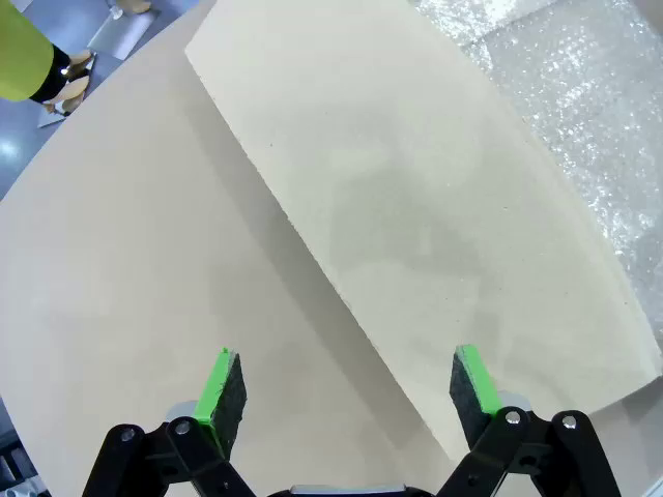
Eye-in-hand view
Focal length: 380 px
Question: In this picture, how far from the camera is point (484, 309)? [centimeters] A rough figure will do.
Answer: 16 cm.

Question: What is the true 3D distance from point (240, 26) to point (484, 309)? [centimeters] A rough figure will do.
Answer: 22 cm.

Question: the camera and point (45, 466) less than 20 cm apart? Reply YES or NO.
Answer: NO.

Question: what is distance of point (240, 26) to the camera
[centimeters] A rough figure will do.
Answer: 21 cm.

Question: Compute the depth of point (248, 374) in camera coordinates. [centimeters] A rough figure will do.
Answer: 25 cm.

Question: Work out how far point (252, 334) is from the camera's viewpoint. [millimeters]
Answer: 249 mm.

